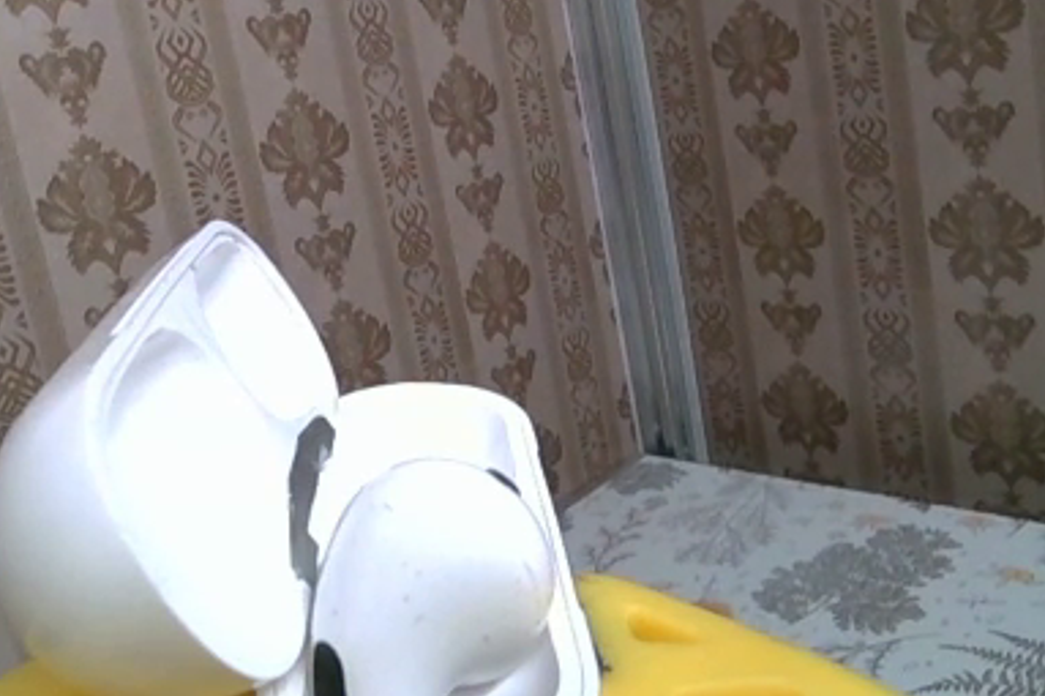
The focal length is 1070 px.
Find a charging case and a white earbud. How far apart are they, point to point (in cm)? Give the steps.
Charging case: at (181, 473), depth ~ 6.9 cm
White earbud: at (435, 582), depth ~ 6.9 cm
Offset in the image plane ~ 1.8 cm
Depth offset = 6.9 - 6.9 = 0.0 cm
Total distance = sqrt(offset in the image plane**2 + depth offset**2) = sqrt(1.8**2 + 0.0**2) = 1.8 cm
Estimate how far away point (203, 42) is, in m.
0.61
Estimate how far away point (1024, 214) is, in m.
0.64
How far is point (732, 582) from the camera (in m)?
0.62
